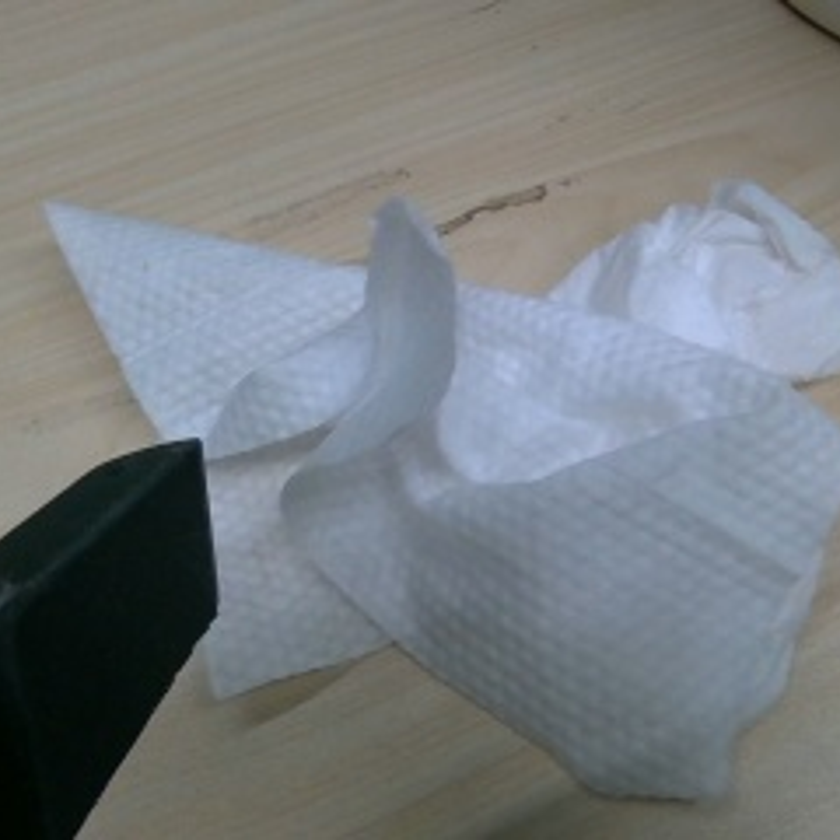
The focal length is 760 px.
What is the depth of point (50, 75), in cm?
23.5
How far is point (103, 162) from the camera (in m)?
0.214
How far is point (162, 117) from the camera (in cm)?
22.3
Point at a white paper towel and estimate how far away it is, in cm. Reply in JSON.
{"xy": [530, 491], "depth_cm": 13.6}
